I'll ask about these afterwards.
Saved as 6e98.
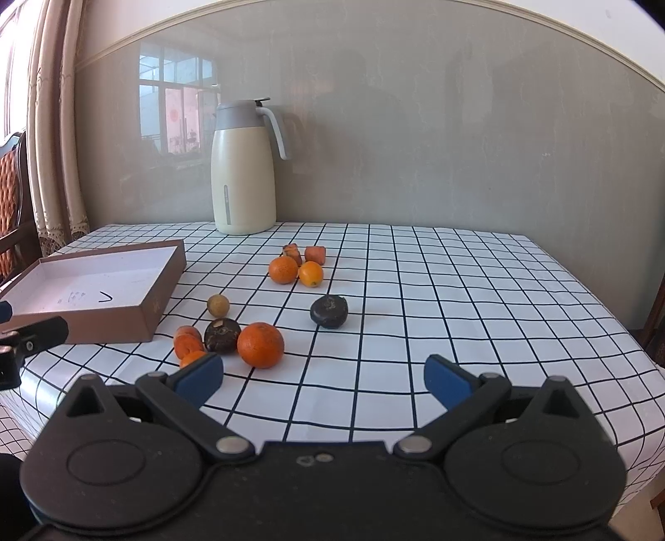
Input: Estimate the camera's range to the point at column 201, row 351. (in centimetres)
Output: around 27.2 cm
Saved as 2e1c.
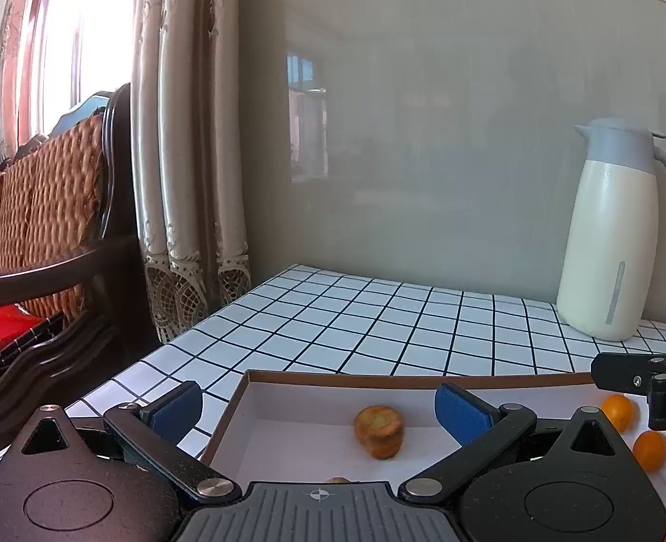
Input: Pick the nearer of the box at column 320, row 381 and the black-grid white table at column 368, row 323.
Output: the box
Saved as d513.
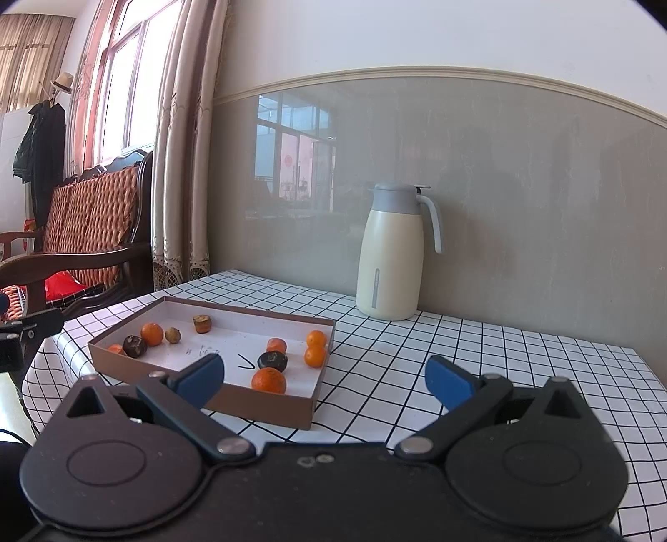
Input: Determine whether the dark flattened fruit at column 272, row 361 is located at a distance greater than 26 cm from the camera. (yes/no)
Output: yes
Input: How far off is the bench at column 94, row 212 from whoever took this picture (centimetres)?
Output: around 109.7 cm
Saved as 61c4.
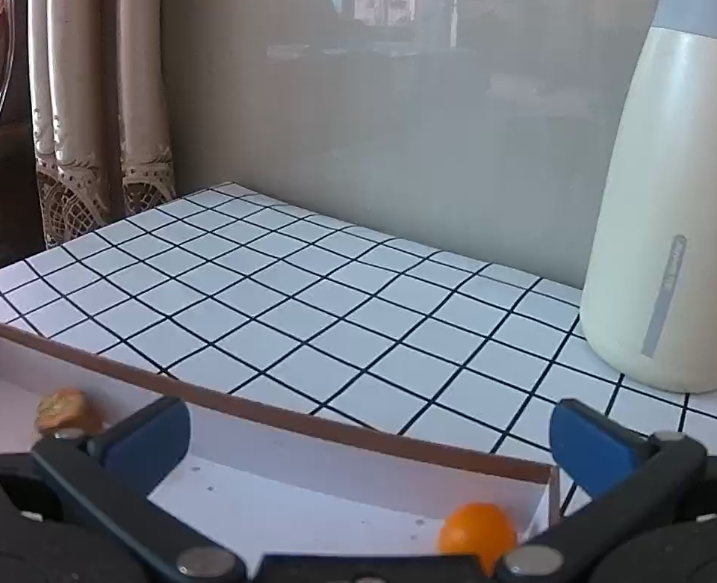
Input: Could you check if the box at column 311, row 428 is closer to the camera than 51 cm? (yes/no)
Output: yes
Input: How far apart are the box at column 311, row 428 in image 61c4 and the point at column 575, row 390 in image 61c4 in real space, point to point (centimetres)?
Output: around 18.0 cm
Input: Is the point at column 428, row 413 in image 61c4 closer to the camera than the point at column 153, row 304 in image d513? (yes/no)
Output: yes
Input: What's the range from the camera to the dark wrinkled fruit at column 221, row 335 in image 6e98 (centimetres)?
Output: around 28.5 cm
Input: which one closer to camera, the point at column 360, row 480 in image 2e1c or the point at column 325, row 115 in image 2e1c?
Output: the point at column 360, row 480 in image 2e1c
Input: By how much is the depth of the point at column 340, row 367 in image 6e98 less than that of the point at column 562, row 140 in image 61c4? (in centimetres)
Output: 14.1 cm
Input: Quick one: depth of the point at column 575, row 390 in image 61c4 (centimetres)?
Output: around 32.7 cm
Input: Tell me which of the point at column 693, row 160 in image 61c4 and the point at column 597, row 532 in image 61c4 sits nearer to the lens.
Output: the point at column 597, row 532 in image 61c4
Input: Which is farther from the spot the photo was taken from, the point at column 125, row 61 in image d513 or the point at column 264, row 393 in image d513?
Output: the point at column 125, row 61 in image d513
